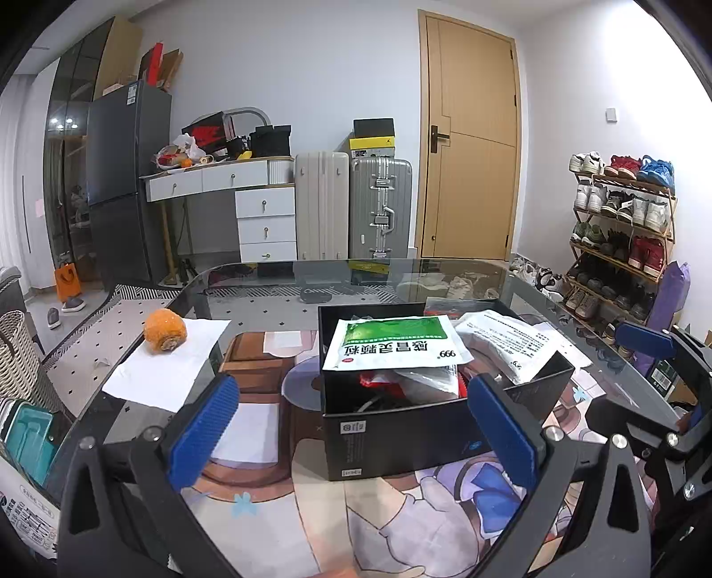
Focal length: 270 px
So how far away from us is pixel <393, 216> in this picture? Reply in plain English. Its depth is about 1.473 m.
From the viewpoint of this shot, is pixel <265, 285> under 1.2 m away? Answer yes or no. Yes.
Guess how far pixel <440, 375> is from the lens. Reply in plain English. 0.152 m.
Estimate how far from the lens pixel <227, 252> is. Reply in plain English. Around 1.904 m.
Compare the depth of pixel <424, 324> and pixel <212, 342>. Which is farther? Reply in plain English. It would be pixel <212, 342>.
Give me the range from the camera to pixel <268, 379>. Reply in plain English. About 0.247 m from the camera.
